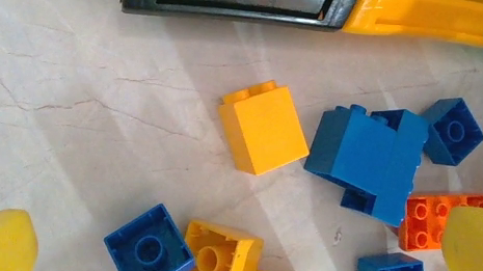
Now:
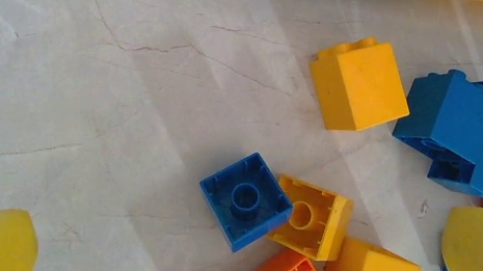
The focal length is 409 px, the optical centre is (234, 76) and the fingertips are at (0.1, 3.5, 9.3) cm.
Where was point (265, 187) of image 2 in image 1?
[171, 236]
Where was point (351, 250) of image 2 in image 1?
out of view
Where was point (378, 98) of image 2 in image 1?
[277, 141]
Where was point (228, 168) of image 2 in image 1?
[132, 222]
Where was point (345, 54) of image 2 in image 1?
[243, 101]
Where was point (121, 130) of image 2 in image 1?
[25, 191]
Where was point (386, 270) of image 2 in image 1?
out of view
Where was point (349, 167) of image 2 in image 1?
[262, 204]
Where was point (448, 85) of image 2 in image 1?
[348, 121]
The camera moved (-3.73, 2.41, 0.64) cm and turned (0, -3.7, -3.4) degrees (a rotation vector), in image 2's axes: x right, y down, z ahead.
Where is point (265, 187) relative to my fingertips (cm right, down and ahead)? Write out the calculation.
Same point in image 1: (171, 236)
Lens distortion: small
With the camera's turn undone = (171, 236) rotated by (0, 3.7, 3.4) degrees = (189, 231)
Shift in x = 189 − 265 = -76 px
Pixels from centre = 189 − 234 = -45 px
Depth = (focal length × move right − pixels from centre × move ahead) / shift = (409 × (-3.73) − (-45) × 0.64) / (-76) = (-1525.57 − (-28.8)) / (-76) = -1496.77 / (-76) = 19.7 cm
Right of the camera = (x − centre x) × depth / focal length = (265 − 234) × 19.7 / 409 = 1.5 cm
Down from the camera = (y − centre y) × depth / focal length = (187 − 76) × 19.7 / 409 = 5.3 cm
From the fingertips = (right, down, depth) − fingertips = (1.5, 5.3, 19.7) − (0.1, 3.5, 9.3) = (1.4, 1.8, 10.4) cm
Between the fingers? no
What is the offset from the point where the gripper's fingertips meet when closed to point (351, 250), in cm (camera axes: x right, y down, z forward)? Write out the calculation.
Same point in image 1: out of view, so can't triangulate
Depth by eye ≈ 20.0 cm
Right of the camera = (x − centre x) × depth / focal length = (351 − 234) × 20.0 / 409 = 5.7 cm
Down from the camera = (y − centre y) × depth / focal length = (250 − 76) × 20.0 / 409 = 8.5 cm
From the fingertips = (right, down, depth) − fingertips = (5.7, 8.5, 20.0) − (0.1, 3.5, 9.3) = (5.6, 5.0, 10.7) cm
Between the fingers? no
